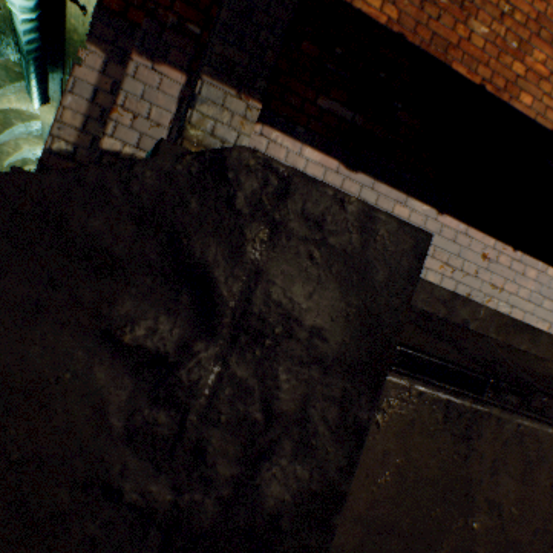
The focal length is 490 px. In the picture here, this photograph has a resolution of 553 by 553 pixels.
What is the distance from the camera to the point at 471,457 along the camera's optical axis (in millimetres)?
1084

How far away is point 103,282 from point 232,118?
2.51 m

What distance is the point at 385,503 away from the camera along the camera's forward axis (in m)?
1.00

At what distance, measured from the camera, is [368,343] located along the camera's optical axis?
93cm

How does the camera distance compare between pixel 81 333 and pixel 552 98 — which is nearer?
pixel 81 333

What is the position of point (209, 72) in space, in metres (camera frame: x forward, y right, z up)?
(2.95, -0.42, 1.22)

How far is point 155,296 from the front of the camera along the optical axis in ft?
2.49

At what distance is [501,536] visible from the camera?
113 centimetres

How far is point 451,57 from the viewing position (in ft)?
12.9

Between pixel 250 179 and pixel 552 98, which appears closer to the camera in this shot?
pixel 250 179

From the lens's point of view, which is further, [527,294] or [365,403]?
[527,294]

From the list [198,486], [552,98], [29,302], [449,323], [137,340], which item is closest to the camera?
[29,302]

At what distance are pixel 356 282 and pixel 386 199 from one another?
2.98 meters

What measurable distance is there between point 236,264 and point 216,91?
8.04ft

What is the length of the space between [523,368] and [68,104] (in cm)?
358

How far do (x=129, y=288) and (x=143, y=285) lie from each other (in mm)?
22

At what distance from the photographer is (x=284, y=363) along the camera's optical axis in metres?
0.86

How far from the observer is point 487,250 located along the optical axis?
4.19 meters

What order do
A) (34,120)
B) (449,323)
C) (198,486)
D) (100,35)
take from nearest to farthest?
(198,486) → (100,35) → (449,323) → (34,120)

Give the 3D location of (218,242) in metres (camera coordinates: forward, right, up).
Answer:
(0.80, -0.10, 0.05)

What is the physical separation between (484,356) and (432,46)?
7.56ft

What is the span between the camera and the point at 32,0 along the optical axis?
789 centimetres

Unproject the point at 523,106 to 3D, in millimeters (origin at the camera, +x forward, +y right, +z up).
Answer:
(4256, 1979, 1376)
